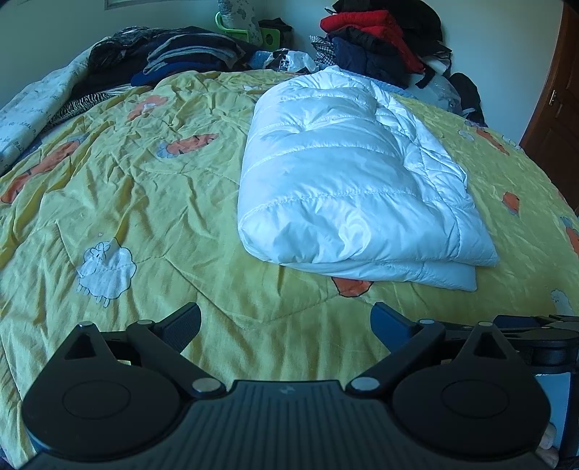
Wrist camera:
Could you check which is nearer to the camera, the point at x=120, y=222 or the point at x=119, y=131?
Out of the point at x=120, y=222 and the point at x=119, y=131, closest to the camera is the point at x=120, y=222.
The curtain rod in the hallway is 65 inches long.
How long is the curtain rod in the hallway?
The curtain rod in the hallway is 65 inches long.
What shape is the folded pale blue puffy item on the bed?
Roughly rectangular
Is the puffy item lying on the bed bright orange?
No, the puffy item is pale blue.
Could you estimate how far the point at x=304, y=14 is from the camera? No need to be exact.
In this image, the depth of the point at x=304, y=14 is roughly 1.91 meters.
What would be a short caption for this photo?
Robot gripper facing a puffy item on a bed
